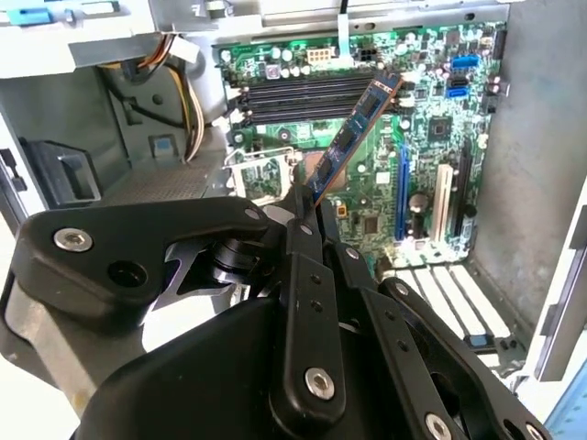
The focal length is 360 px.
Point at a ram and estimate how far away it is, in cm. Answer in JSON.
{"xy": [355, 136], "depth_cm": 14.6}
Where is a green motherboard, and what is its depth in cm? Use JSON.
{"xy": [421, 147], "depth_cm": 34.9}
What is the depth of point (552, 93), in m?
0.260
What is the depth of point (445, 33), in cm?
30.4
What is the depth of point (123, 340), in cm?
6.8
